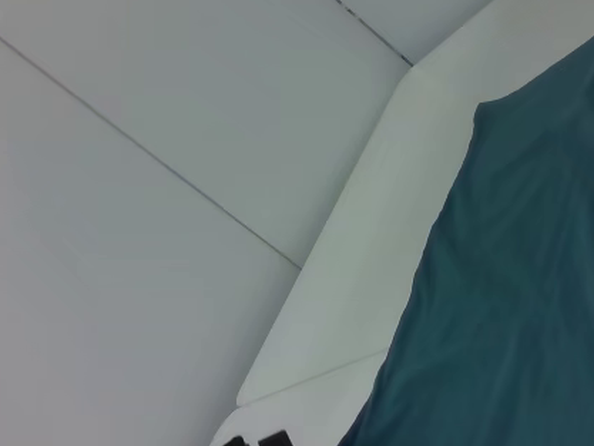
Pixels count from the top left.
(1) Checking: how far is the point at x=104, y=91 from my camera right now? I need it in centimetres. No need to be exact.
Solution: About 107 cm.
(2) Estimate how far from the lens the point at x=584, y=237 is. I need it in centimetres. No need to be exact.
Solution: About 56 cm.
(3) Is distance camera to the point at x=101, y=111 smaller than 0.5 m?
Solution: No.
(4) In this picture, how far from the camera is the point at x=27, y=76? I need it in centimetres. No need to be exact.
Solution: About 102 cm.
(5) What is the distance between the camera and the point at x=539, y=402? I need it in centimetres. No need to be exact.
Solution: About 49 cm.
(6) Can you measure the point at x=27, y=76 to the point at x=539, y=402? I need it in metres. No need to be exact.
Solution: About 0.75 m.
